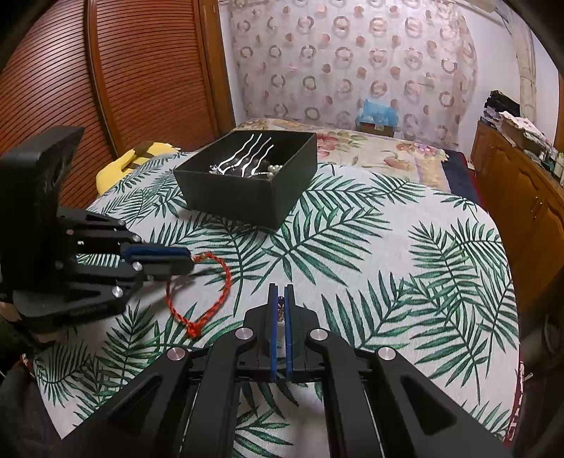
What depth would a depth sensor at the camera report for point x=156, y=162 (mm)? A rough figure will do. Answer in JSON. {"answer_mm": 410}
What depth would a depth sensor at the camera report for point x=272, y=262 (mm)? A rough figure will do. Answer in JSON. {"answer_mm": 183}
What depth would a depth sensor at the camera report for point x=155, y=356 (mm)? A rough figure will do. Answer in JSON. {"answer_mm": 127}
